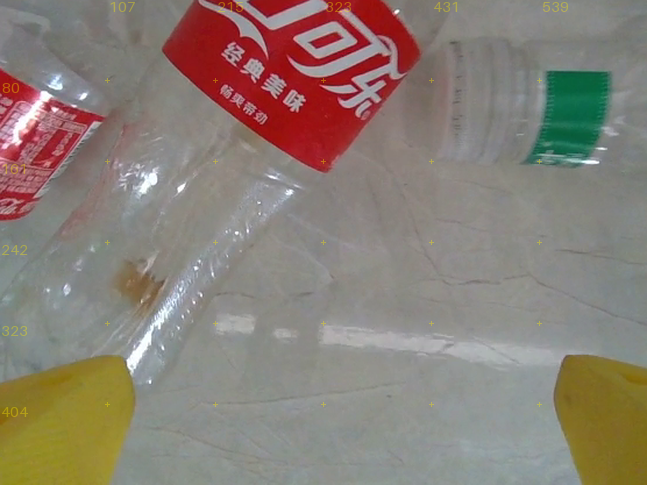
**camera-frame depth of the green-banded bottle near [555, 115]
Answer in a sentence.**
The camera sees the green-banded bottle near [555, 115] at a depth of 132 millimetres.

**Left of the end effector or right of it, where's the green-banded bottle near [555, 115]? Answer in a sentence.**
The green-banded bottle near [555, 115] is positioned to the gripper's right.

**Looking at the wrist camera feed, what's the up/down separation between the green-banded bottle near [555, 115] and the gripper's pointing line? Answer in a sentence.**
The up/down move of the end effector in its own frame that lines it up with the green-banded bottle near [555, 115] is 38 millimetres up.

